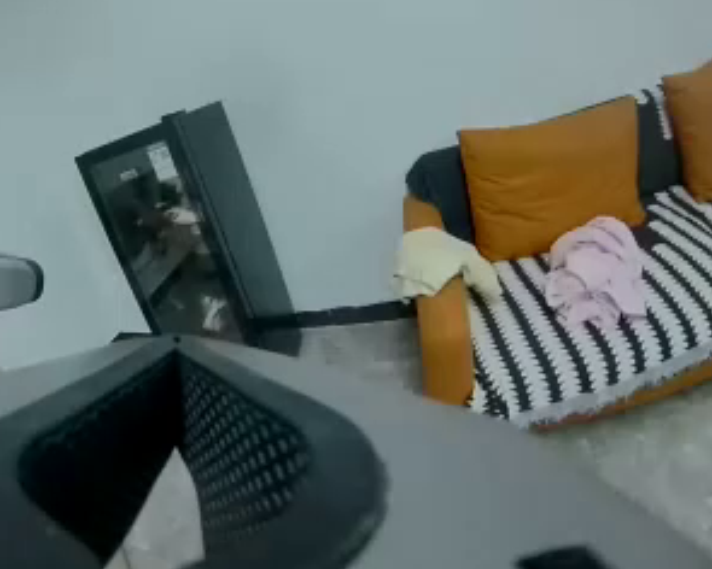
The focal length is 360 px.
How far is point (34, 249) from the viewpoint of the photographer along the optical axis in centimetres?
118.8

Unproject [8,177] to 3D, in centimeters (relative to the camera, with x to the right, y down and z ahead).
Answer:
(-142.0, -36.8, 101.6)

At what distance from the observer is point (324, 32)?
3.199 ft

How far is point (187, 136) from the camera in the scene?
80.2 cm

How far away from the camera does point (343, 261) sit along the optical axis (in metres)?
1.439

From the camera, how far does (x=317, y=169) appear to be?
1233mm

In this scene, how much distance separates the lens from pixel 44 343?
1.267m

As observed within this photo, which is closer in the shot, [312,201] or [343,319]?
[312,201]

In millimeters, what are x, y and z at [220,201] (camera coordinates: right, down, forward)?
(-366, -224, 967)

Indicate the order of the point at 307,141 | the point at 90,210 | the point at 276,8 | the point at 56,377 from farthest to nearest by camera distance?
the point at 90,210
the point at 307,141
the point at 276,8
the point at 56,377

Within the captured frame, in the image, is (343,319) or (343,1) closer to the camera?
(343,1)

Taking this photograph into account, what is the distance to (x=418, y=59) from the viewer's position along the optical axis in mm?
1043

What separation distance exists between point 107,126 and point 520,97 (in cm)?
149.4

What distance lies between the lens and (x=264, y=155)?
47.04 inches

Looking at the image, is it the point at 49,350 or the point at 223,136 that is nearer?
the point at 223,136

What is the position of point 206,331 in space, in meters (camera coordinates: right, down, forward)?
(-0.461, 0.171, 1.152)

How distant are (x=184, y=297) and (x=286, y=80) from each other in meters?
0.778

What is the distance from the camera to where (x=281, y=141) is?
1.170m

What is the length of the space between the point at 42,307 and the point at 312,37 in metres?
1.579

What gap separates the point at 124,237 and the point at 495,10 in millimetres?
1333

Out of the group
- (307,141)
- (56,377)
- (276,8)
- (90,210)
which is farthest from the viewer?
(90,210)

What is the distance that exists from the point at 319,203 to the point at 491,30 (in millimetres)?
787

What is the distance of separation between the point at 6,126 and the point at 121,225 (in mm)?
913
